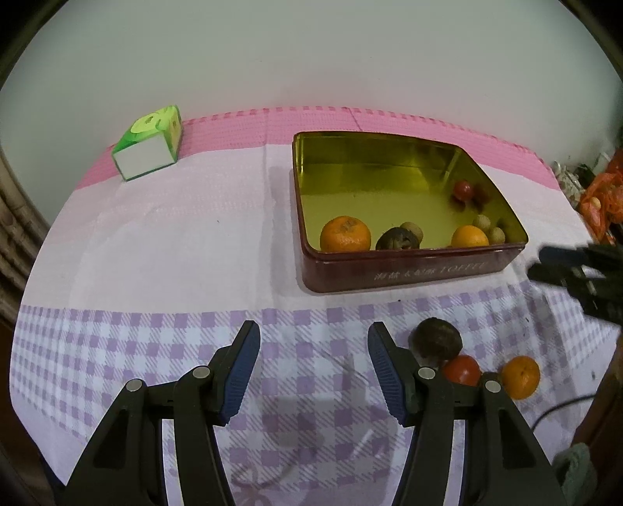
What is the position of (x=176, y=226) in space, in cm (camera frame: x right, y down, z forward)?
(-14.5, -4.0, 22.5)

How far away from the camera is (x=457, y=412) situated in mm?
60

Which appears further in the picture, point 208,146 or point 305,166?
point 208,146

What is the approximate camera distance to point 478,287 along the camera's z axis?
197mm

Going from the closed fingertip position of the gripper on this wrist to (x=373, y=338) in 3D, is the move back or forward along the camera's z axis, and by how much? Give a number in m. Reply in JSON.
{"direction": "back", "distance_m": 0.021}

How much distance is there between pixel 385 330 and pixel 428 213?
194 millimetres

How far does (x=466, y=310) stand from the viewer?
0.18m

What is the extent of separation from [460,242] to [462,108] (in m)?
0.43

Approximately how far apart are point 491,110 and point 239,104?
1.900ft

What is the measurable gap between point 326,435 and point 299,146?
278 mm

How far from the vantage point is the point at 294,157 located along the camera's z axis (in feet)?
0.69

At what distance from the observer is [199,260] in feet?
0.66

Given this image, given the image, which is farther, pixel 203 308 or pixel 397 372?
pixel 203 308

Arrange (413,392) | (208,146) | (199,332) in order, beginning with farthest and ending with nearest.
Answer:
1. (208,146)
2. (199,332)
3. (413,392)

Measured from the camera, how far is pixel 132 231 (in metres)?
0.22

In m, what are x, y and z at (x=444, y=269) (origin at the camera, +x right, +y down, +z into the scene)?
(0.111, 0.005, 0.182)

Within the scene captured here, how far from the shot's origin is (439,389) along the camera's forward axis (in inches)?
2.54

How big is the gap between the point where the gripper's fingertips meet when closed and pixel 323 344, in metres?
0.04

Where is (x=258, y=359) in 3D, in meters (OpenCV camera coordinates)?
(-0.039, 0.068, 0.158)

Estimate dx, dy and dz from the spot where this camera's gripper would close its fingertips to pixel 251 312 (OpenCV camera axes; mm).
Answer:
(-47, 3, 48)

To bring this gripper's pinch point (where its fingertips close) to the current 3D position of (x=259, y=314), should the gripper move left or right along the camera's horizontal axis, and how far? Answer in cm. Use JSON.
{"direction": "left", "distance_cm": 4.1}

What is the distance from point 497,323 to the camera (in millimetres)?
175

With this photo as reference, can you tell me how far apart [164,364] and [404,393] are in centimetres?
17.2

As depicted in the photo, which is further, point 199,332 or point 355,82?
point 355,82

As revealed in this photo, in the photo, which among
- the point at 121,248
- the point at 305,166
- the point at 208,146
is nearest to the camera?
the point at 121,248

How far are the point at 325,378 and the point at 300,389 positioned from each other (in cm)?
2.0

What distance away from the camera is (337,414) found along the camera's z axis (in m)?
0.14
